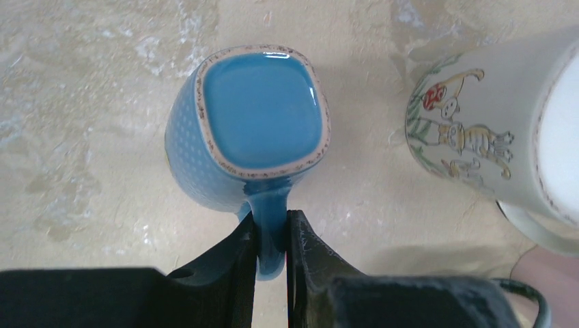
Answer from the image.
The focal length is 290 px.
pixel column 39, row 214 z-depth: 20.9 centimeters
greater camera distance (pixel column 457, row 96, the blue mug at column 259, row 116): Pixel column 457, row 96
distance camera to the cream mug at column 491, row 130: 14.6 centimeters
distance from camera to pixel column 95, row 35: 19.1 centimeters
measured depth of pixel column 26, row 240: 21.1 centimeters
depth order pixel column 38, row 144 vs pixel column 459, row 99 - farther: Pixel column 38, row 144
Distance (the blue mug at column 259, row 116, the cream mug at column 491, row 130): 11.9 centimeters
